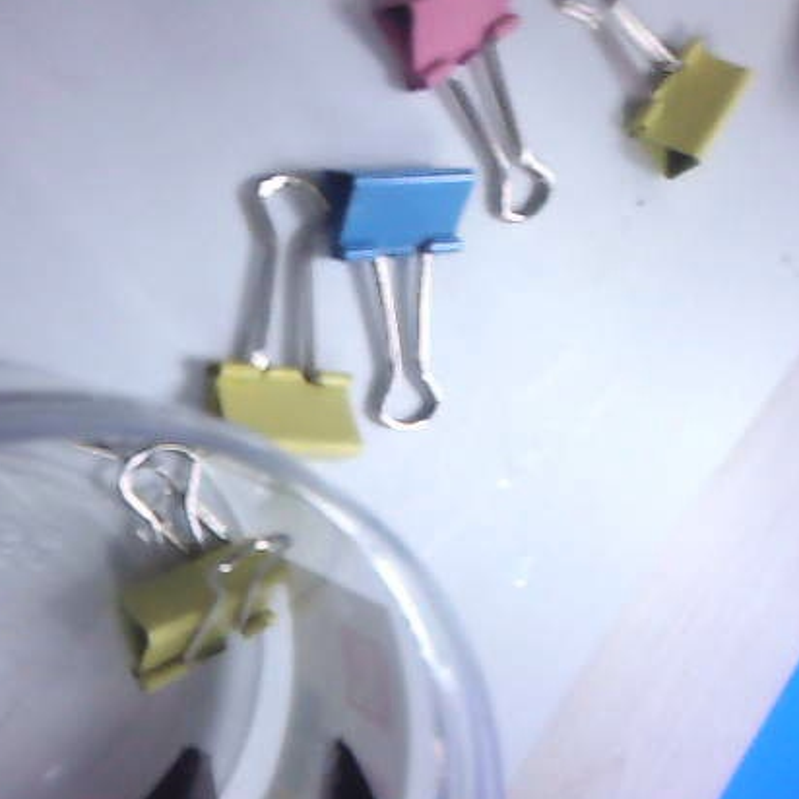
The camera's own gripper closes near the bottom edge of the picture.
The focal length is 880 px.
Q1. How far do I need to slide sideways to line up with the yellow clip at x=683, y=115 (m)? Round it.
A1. It's 0.08 m to the right.

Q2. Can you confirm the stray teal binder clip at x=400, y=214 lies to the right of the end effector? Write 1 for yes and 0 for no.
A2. 1

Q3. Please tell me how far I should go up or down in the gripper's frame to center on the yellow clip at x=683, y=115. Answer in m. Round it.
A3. It's 0.04 m up.

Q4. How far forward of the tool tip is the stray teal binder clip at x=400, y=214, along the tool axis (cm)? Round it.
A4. 9 cm.

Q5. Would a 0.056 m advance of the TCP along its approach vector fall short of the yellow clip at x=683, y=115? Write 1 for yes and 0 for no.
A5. 1

